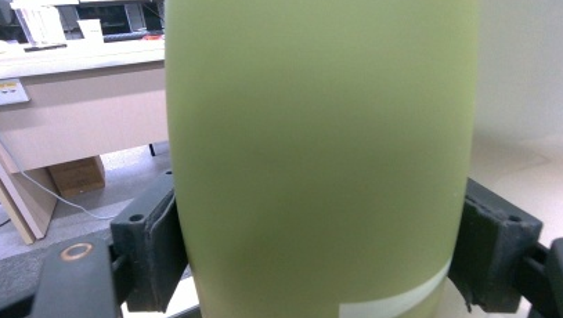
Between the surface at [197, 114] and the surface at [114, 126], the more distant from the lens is the surface at [114, 126].
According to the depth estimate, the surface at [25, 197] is 49.9 inches from the camera.
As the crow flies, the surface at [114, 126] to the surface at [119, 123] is 1.0 inches.
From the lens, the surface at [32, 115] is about 44.3 inches away.
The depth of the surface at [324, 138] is 2.0 inches.
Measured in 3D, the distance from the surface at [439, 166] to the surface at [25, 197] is 65.3 inches.
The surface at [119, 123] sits 50.2 inches from the camera.
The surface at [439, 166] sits 2.2 inches from the camera.
